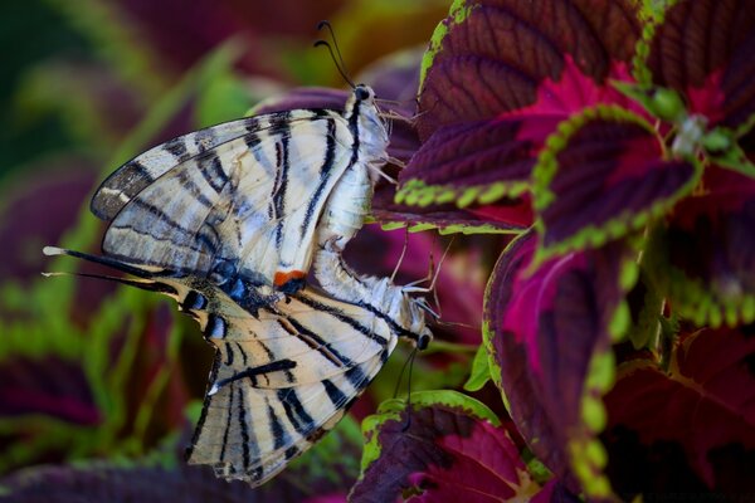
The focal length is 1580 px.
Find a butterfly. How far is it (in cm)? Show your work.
Pixel: (282, 360)
Edges: (210, 375), (429, 333)
Apparent span = √((429 - 210)² + (375 - 333)²) = 223 px
True span ≈ 3.9 cm
Distance = focal length × true span / apparent span = 1580 × 3.9 / 223 = 27.6 cm
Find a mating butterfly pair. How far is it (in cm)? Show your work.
Pixel: (259, 267)
Edges: (240, 120), (293, 455)
Apparent span = √((293 - 240)² + (455 - 120)²) = 339 px
True span ≈ 5.9 cm
Distance = focal length × true span / apparent span = 1580 × 5.9 / 339 = 27.5 cm
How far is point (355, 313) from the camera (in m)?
0.280
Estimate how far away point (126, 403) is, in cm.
35.7
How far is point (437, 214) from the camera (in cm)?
25.9
